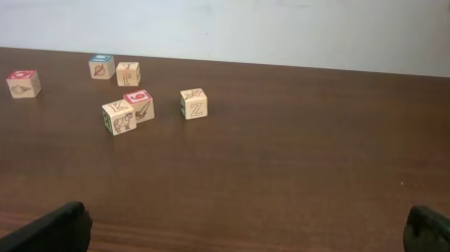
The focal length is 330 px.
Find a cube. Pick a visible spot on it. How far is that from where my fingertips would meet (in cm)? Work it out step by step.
Where the fingertips would meet: pixel (244, 220), depth ≈ 9.5 cm
Cube: pixel (22, 80), depth ≈ 46.6 cm
Forward = object depth - fingertip depth = 46.6 - 9.5 = 37.1 cm
Right of the fingertips ≈ -31.6 cm
Down from the fingertips ≈ -6.1 cm
Straight-line distance = √(forward² + right² + down²) = √(37.1² + (-31.6)² + (-6.1)²) = 49.1 cm
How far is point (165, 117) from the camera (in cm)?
45.9
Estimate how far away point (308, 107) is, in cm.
51.0
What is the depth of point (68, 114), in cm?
45.2
